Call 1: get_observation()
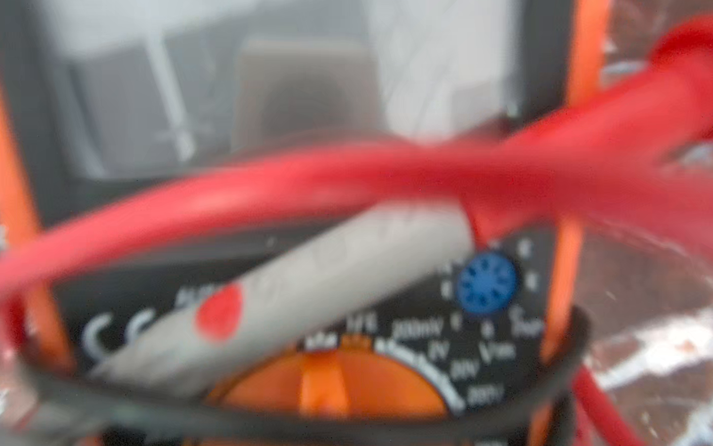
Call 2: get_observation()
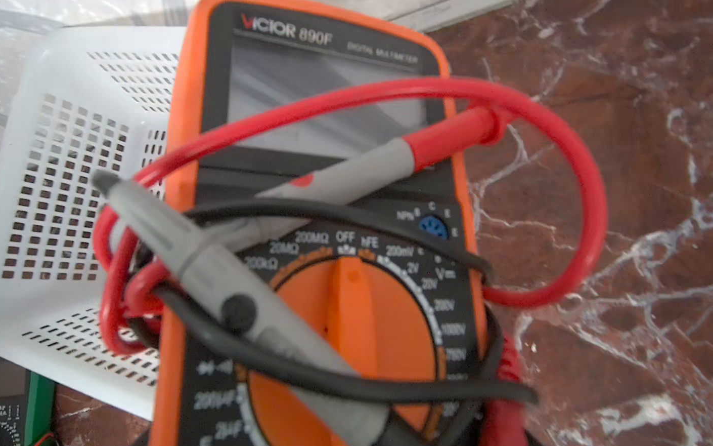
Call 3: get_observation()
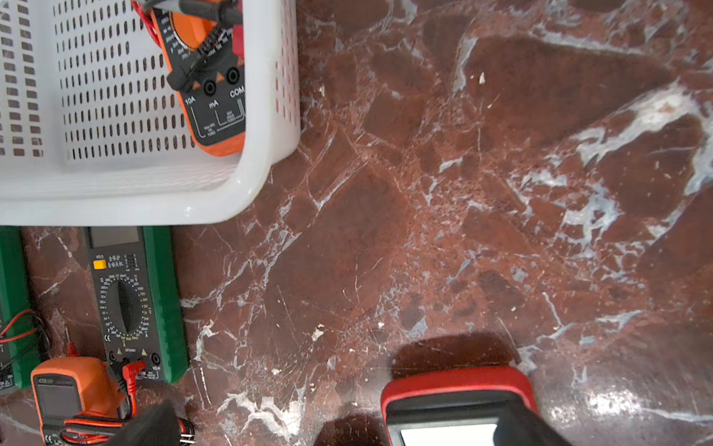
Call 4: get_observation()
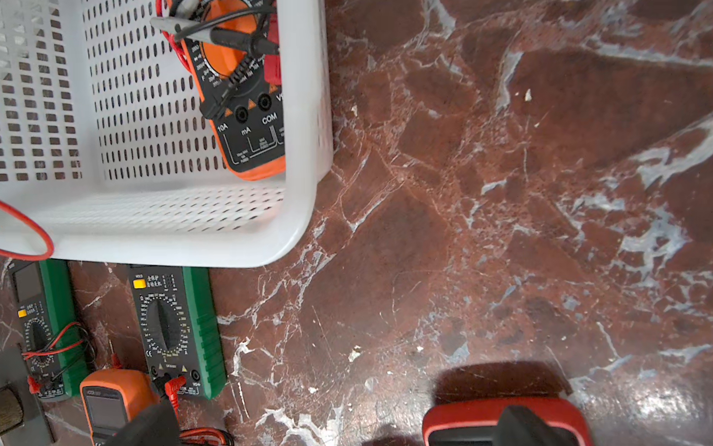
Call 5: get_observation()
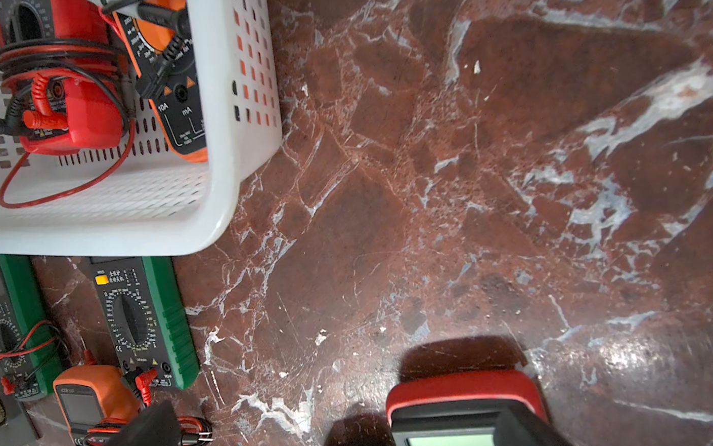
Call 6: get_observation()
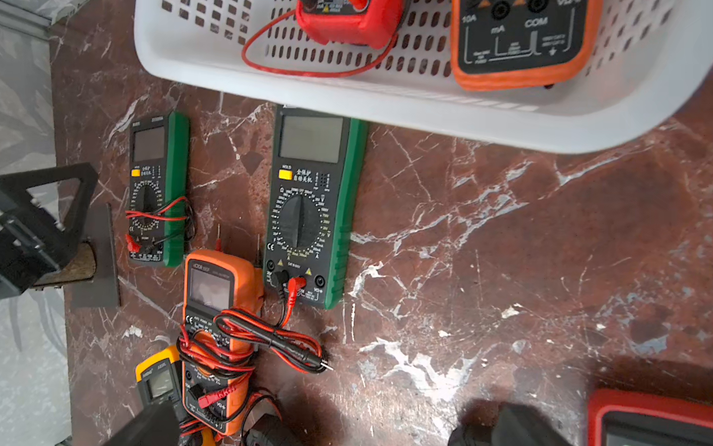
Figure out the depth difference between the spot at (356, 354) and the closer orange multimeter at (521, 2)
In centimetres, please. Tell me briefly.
The spot at (356, 354) is 10.5 centimetres farther back.
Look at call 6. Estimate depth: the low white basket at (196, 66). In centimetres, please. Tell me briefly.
Looks like 23.7 centimetres.
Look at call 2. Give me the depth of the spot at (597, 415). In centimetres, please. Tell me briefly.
Maybe 27.3 centimetres.
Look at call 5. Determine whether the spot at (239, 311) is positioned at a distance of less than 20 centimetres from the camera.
No
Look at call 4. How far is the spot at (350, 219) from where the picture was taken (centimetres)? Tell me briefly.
Approximately 24.5 centimetres.
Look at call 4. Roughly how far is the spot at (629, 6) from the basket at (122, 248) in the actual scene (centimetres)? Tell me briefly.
I'd say 28.5 centimetres.
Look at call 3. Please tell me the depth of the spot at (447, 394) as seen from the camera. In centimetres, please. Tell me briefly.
About 20.3 centimetres.
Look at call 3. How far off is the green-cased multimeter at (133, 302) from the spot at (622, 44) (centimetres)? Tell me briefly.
I get 37.5 centimetres.
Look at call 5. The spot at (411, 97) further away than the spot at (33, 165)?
No
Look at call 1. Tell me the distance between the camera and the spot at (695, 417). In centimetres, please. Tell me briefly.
Around 11.6 centimetres.
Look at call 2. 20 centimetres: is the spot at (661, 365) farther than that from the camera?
Yes
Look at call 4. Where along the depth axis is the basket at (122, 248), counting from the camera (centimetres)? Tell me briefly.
Depth: 18.1 centimetres.
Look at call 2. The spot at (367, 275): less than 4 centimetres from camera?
No
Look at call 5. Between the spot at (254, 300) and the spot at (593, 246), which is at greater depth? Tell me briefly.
Farther: the spot at (254, 300)
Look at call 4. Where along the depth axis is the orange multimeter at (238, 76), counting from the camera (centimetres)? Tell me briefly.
Somewhere near 20.5 centimetres.
